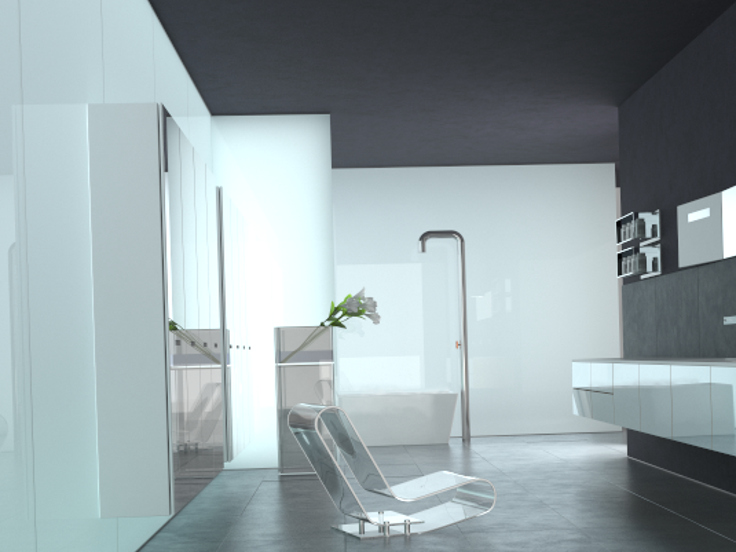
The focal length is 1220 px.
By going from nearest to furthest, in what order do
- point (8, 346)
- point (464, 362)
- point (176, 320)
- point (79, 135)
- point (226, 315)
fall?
point (8, 346)
point (79, 135)
point (176, 320)
point (226, 315)
point (464, 362)

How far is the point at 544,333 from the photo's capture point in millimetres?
16959

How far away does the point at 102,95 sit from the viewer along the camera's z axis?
7110 mm

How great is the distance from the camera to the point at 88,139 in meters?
6.64

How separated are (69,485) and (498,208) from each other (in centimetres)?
1184

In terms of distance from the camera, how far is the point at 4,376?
15.8 ft

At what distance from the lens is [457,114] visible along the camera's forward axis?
13.5m

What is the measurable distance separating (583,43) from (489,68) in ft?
3.65

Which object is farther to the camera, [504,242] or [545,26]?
[504,242]

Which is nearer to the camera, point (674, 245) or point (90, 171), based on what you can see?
point (90, 171)

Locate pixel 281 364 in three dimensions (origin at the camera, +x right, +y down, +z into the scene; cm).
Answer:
(-87, 89, 1225)

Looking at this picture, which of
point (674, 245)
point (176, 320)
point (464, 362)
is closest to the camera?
point (176, 320)

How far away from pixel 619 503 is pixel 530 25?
3852 mm

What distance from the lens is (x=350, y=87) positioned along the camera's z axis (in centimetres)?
1202

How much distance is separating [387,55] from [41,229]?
18.9 feet

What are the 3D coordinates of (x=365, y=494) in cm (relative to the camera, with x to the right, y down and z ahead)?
(-2, 186, 1029)

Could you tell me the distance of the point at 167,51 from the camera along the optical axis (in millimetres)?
9929

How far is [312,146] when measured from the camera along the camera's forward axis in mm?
13189

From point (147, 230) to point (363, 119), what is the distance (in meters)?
7.26

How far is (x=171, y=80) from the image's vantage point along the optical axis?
1011 centimetres

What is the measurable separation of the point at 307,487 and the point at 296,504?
121cm

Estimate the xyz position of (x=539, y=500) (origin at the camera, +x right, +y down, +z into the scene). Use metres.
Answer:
(1.36, 1.77, 9.51)
